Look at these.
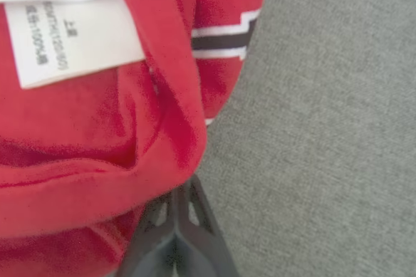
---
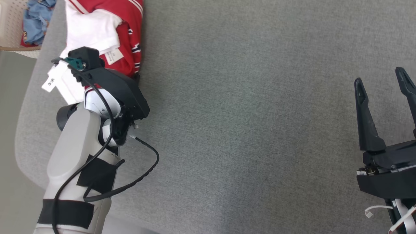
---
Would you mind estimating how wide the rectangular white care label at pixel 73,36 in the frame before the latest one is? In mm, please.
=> About 18mm.
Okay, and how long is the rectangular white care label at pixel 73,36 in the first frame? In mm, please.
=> Looks like 31mm.
